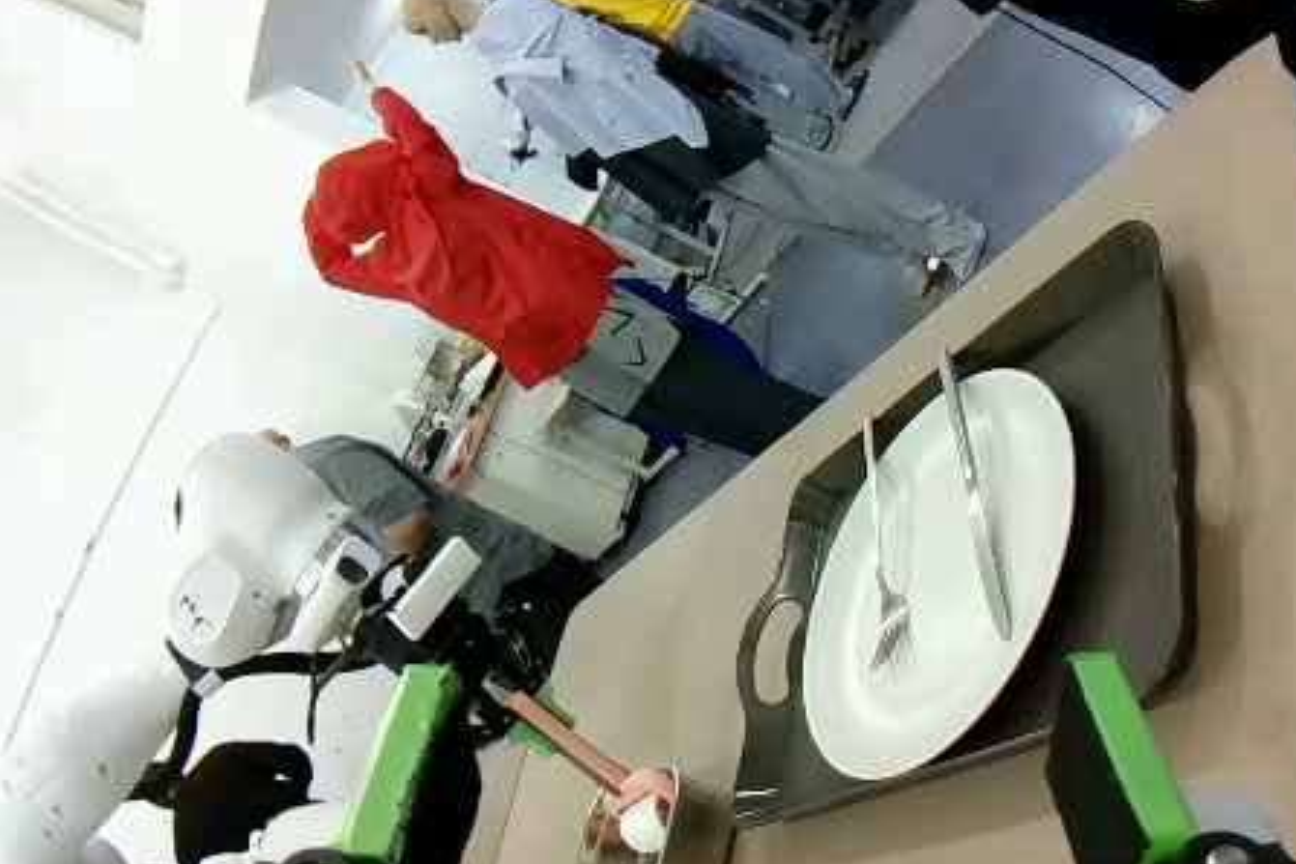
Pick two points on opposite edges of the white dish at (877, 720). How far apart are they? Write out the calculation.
Real size ≈ 25.4 cm
Edge pixels: (841, 772), (1037, 380)
Apparent size = √((1037 − 841)² + (772 − 380)²) = 438 px
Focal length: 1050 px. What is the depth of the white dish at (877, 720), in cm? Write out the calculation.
Depth = focal length × real size / apparent size = 1050 × 25.4 / 438 = 60.9 cm
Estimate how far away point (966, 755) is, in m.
0.53
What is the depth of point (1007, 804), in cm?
48.5
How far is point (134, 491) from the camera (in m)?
4.29
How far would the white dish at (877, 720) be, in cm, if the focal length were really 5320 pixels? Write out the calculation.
Depth = focal length × real size / apparent size = 5320 × 25.4 / 438 = 308.5 cm
